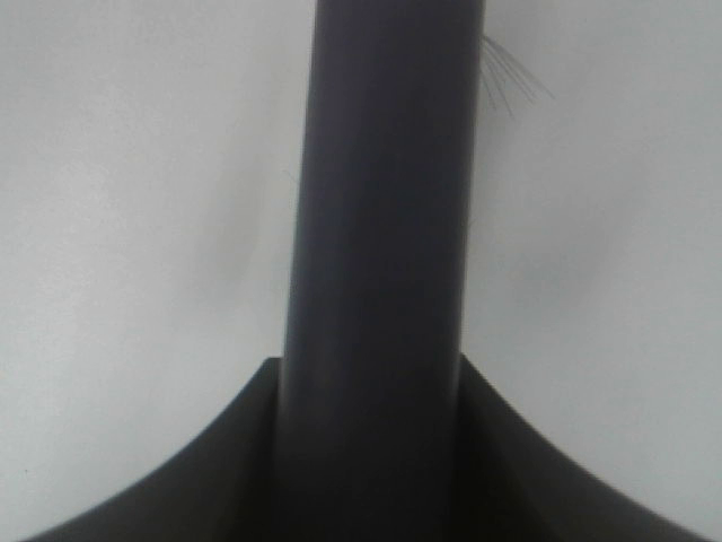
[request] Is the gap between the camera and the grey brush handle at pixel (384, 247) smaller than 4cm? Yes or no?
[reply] no
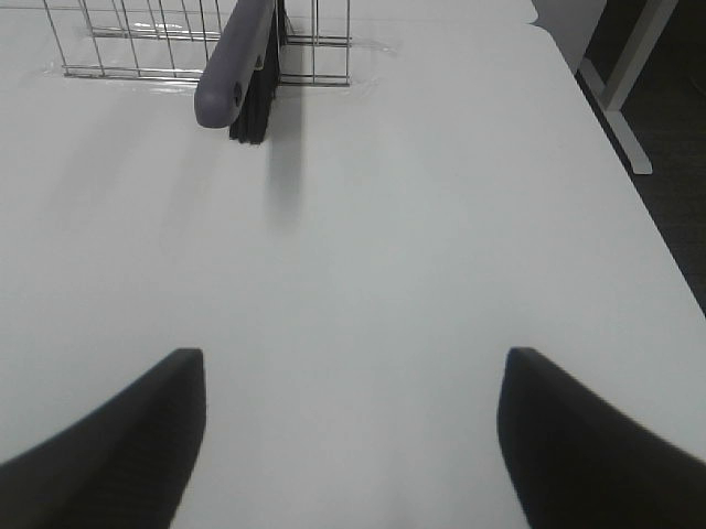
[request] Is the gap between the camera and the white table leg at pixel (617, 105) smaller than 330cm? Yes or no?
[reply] yes
